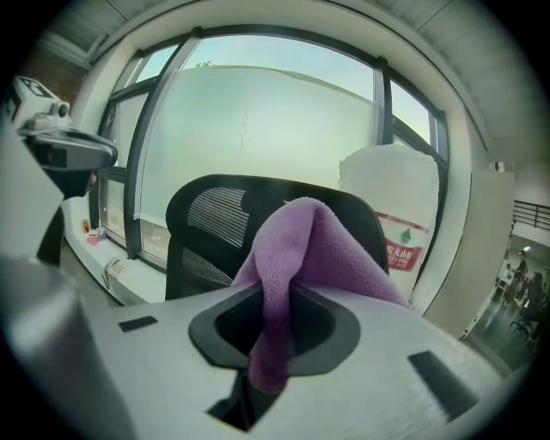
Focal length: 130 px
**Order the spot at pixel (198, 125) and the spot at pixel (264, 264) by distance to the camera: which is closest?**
the spot at pixel (264, 264)

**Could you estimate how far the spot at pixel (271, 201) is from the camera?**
197 millimetres

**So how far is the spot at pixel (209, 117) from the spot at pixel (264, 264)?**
1018 millimetres

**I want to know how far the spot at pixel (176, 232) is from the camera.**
226 millimetres

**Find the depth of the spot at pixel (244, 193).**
220 millimetres

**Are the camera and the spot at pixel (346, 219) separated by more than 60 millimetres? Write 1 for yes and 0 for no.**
1

